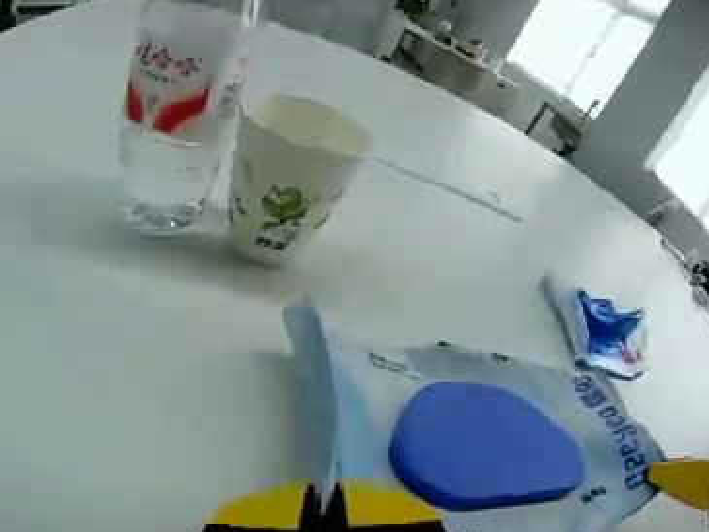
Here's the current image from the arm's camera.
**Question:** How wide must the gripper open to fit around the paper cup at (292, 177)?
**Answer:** 5.6 centimetres.

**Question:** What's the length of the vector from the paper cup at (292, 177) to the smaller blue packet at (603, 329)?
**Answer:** 32.5 centimetres.

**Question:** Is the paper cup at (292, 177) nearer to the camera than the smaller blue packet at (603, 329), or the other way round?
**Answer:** The paper cup.

